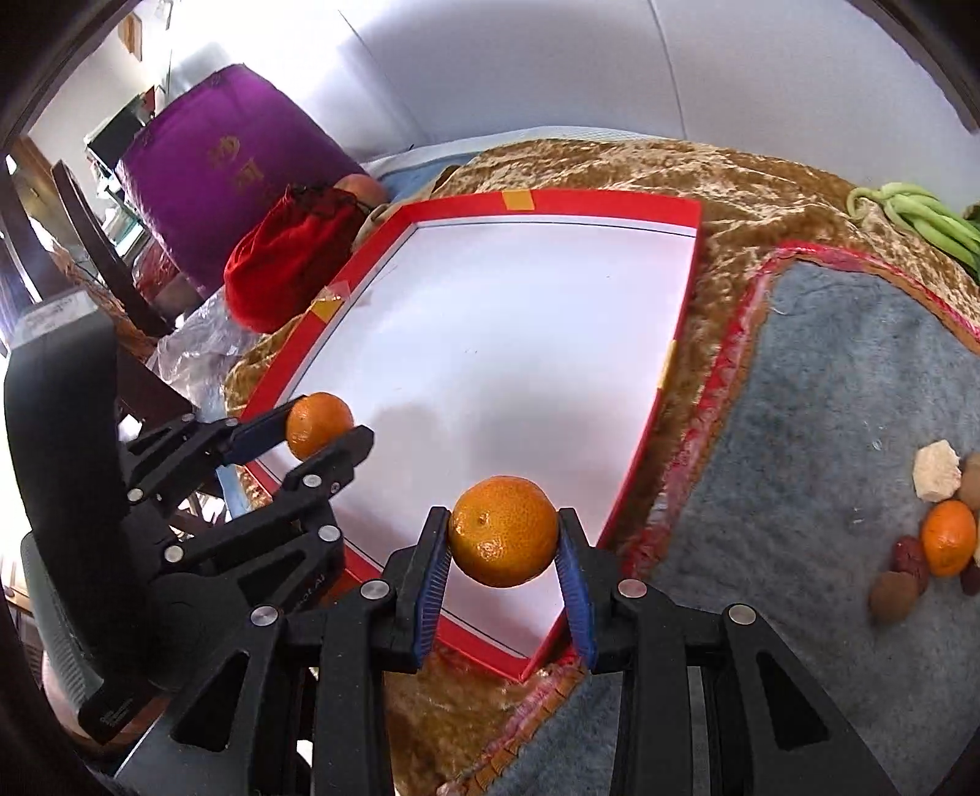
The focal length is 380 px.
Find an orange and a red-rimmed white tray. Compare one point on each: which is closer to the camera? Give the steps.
Orange: pixel (501, 523), depth: about 10.0 cm
Red-rimmed white tray: pixel (501, 335), depth: about 21.4 cm
Comparison: 10.0 < 21.4
Closer to the camera: orange
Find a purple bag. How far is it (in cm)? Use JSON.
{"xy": [246, 147], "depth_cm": 27.6}
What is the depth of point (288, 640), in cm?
6.1
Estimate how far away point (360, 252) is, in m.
0.285
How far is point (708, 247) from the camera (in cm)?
18.5
